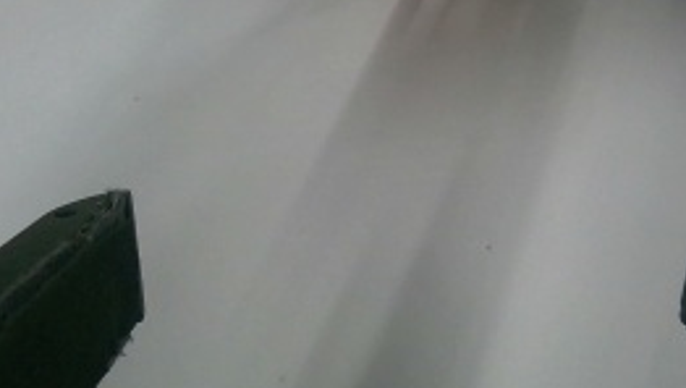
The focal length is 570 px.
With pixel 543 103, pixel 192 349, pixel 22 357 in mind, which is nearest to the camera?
pixel 22 357

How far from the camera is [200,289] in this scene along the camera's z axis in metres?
0.168

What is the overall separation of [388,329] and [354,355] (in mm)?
12

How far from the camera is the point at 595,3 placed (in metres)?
0.225

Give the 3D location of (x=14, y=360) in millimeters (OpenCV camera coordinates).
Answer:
(-35, 18, 62)

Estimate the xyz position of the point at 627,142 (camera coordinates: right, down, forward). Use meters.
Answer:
(0.101, -0.018, 0.198)

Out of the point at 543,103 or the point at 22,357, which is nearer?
the point at 22,357

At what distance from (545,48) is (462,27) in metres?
0.033

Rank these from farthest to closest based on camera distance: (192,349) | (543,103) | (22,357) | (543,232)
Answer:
(543,103)
(543,232)
(192,349)
(22,357)

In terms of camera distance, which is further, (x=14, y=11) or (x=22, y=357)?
(x=14, y=11)

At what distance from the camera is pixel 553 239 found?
180 mm

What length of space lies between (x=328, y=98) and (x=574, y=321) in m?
0.107

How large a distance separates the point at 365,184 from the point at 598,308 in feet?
0.266

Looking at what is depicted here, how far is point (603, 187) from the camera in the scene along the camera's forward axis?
0.190 metres

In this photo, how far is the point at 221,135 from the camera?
190 millimetres

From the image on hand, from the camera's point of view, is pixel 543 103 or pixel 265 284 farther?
pixel 543 103

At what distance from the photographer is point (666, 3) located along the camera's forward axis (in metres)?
0.227

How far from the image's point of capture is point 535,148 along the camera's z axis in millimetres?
195

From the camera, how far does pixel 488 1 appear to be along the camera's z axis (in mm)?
222

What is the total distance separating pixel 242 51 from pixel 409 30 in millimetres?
63

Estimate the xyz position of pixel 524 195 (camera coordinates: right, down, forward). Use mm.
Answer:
(60, 0, 187)

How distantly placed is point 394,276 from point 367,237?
15mm

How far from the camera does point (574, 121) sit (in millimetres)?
200
